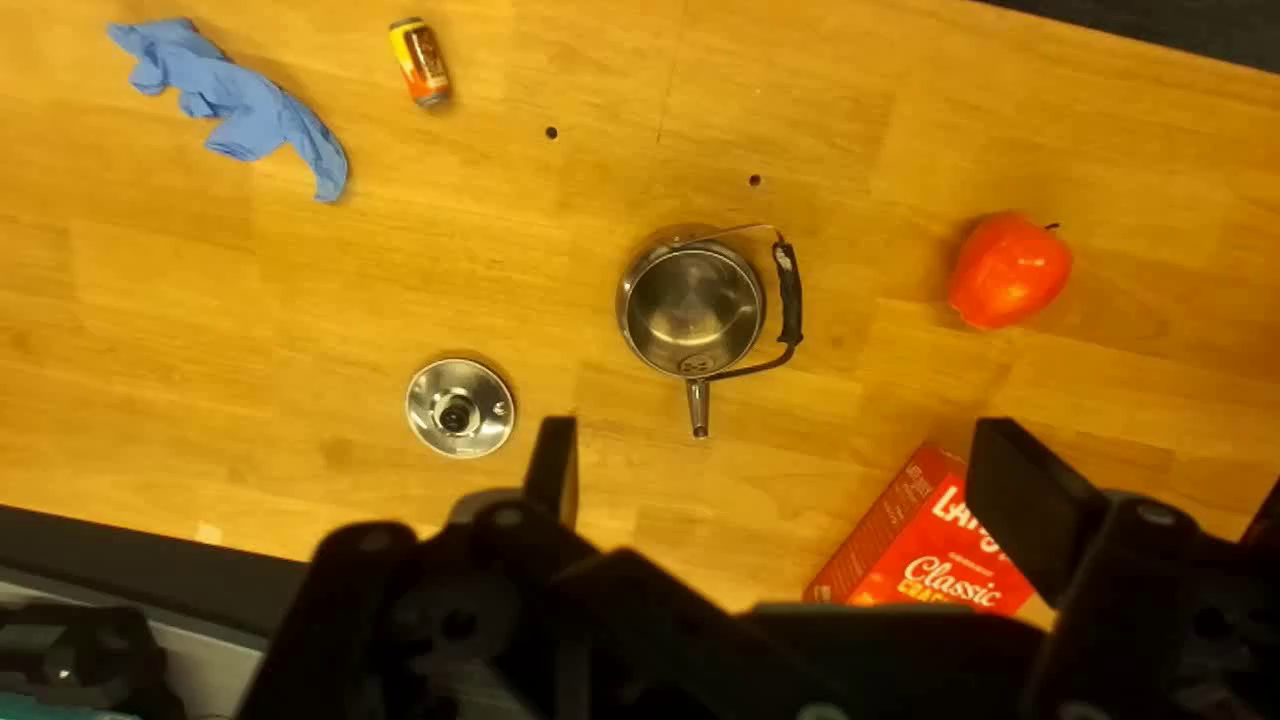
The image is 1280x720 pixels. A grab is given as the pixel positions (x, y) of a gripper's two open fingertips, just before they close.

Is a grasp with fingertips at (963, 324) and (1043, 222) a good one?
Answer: Yes

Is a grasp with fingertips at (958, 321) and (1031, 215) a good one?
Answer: Yes

